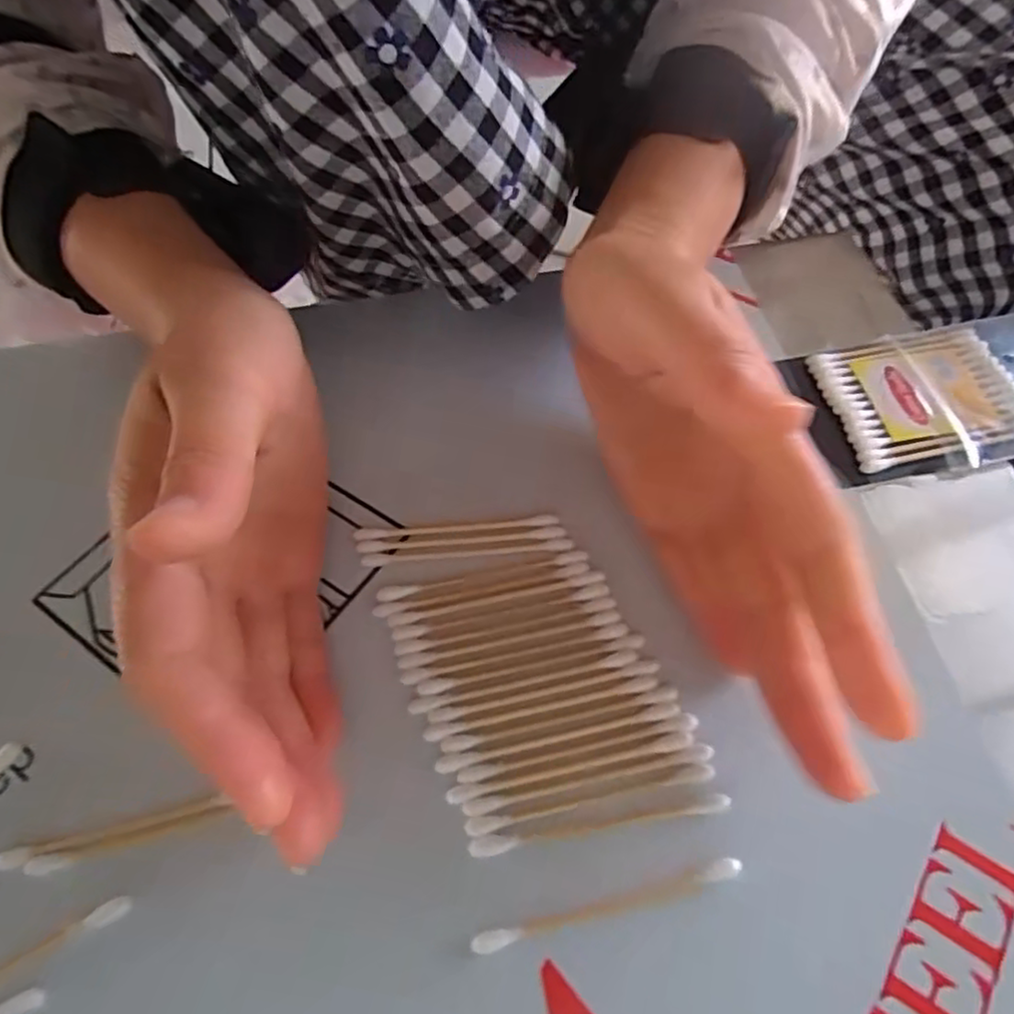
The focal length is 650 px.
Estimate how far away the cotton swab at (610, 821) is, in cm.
17.9
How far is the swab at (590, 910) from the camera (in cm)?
17.0
